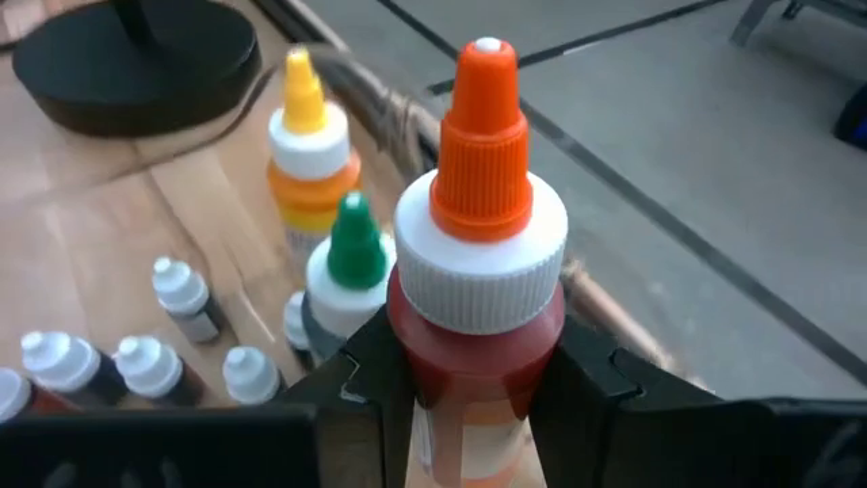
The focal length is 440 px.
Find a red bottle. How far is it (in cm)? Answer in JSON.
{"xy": [474, 305], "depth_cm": 6.7}
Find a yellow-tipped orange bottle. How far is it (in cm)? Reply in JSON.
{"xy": [314, 168], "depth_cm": 14.6}
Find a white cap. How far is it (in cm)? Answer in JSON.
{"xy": [251, 374], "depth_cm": 14.9}
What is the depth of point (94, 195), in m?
0.250
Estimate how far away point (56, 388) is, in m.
0.148
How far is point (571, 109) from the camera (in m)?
1.823
